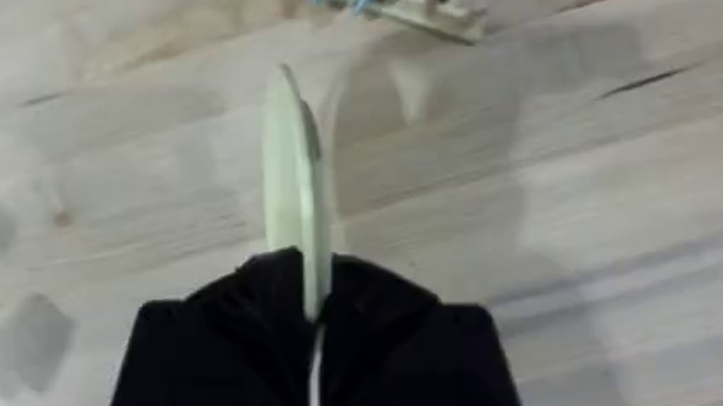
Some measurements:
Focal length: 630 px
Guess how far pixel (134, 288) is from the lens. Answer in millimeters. Roughly 436 millimeters
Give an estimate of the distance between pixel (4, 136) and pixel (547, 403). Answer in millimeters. Roughly 429 millimeters
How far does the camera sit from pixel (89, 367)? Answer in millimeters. Roughly 445 millimeters
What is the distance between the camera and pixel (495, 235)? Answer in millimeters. Roughly 438 millimeters
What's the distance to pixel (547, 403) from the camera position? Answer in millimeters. Roughly 450 millimeters
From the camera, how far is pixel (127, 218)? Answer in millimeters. Roughly 434 millimeters
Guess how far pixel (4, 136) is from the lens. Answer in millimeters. Roughly 429 millimeters
